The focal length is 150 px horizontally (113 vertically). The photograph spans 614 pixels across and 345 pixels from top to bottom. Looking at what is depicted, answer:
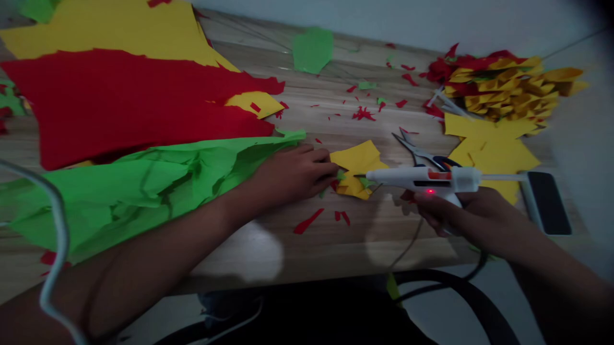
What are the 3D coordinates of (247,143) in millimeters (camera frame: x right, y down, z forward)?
(-72, -44, 182)

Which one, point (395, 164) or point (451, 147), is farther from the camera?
point (451, 147)

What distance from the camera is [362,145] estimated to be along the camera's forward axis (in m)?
0.250

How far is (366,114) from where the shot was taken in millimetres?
277

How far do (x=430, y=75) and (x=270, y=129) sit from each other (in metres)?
0.399

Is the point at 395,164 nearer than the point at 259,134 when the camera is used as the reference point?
No

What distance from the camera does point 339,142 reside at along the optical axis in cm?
25.8

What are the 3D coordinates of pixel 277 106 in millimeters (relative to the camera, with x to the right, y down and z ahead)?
(-48, -142, 250)

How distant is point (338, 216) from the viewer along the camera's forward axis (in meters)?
0.224

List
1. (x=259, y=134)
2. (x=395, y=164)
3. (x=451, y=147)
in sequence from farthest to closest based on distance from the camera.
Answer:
1. (x=451, y=147)
2. (x=395, y=164)
3. (x=259, y=134)

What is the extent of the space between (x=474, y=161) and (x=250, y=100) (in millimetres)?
439

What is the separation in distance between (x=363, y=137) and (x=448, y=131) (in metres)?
0.186

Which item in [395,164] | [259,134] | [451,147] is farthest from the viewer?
[451,147]

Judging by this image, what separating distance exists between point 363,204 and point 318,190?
0.291 feet

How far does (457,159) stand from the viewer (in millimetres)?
288

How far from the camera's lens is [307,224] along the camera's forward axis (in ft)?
0.699

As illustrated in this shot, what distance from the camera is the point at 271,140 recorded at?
0.195 meters

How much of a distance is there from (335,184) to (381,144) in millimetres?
134

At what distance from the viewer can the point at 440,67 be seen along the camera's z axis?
0.316 metres

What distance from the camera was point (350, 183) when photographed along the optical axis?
0.747 feet

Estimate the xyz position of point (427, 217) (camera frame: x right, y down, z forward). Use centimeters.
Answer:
(14.0, 7.1, 17.4)

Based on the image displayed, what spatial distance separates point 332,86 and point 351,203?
11.23 inches

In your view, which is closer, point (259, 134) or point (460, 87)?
point (259, 134)
